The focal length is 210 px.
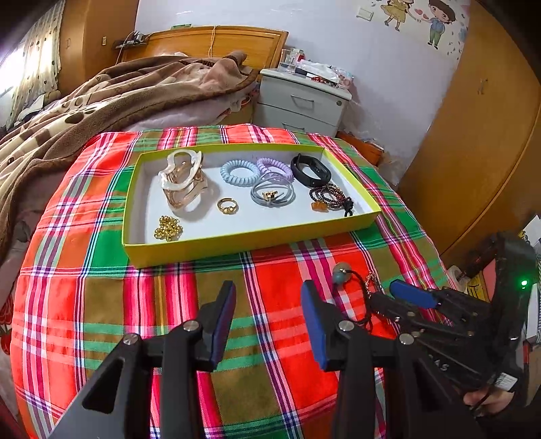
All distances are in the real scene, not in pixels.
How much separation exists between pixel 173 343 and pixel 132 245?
0.340 ft

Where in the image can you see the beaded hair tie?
(341, 272)

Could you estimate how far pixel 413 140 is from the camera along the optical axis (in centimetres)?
104.3

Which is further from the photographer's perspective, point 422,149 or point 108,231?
point 422,149

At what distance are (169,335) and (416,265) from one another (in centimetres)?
29.5

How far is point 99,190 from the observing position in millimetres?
204

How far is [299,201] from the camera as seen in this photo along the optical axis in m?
0.256

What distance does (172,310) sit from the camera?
0.145 metres

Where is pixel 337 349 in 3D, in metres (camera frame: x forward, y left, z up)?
(0.069, -0.027, -0.046)

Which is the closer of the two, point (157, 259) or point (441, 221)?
point (157, 259)

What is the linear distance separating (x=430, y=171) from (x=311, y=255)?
1216 mm

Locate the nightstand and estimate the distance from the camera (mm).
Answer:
(304, 98), 745 mm

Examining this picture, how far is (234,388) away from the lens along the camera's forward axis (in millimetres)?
117

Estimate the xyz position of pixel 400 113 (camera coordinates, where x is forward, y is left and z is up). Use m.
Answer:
(0.965, -0.844, 0.757)

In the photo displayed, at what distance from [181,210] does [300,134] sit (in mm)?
307

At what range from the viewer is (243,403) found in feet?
0.358

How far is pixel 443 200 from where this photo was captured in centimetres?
76.9

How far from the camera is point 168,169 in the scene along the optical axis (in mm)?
197

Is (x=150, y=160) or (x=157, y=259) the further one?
(x=150, y=160)
